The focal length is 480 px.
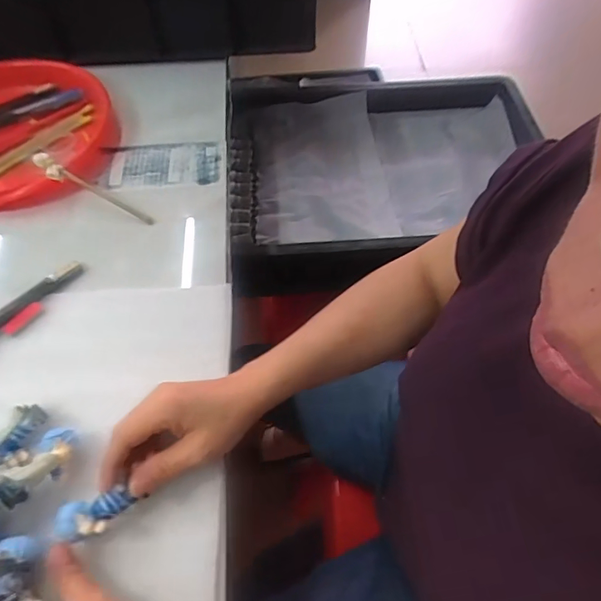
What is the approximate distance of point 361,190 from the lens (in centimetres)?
86.2

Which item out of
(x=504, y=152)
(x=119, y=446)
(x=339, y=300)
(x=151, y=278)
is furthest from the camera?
(x=504, y=152)

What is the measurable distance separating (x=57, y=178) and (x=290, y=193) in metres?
0.42

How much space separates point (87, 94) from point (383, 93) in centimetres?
56.0

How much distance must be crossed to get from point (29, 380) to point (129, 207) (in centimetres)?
21.3

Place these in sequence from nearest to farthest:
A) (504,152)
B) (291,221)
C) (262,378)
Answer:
(262,378) < (291,221) < (504,152)

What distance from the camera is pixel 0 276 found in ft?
1.58

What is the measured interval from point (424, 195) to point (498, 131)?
0.837ft

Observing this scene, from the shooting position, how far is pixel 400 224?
0.81m

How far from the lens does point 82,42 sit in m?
0.70

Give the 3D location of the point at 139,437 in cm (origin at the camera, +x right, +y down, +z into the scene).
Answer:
(-11.5, 9.8, 33.8)

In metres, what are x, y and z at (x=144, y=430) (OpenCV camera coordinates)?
(-0.111, 0.093, 0.339)

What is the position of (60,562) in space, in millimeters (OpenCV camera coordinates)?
(-163, 178, 323)

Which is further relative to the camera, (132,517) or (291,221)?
(291,221)

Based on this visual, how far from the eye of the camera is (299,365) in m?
0.39

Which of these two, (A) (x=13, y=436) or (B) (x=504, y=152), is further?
(B) (x=504, y=152)

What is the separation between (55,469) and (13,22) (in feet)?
2.10

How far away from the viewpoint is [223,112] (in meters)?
0.65

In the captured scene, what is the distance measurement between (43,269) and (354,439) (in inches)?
16.13

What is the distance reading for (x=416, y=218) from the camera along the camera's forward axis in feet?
2.67

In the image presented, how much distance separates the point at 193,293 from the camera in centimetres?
47.2

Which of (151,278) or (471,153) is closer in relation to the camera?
(151,278)

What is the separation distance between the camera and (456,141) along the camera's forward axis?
95.2cm
